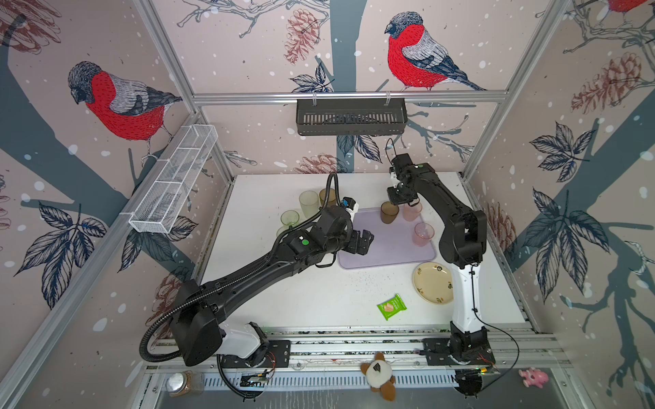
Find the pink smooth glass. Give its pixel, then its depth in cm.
(420, 238), 92.2 cm
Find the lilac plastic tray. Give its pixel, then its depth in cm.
(393, 244), 98.5 cm
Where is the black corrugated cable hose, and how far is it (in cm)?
(320, 212), 58.3 cm
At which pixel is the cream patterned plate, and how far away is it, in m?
(432, 281), 0.873 m
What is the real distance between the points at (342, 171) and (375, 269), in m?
0.532
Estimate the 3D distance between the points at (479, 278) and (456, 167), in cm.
73.6
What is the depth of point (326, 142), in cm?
113.4
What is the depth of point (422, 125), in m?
1.069
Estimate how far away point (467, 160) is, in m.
1.199
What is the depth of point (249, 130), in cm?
108.2
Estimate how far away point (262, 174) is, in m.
1.254
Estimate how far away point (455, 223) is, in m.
0.576
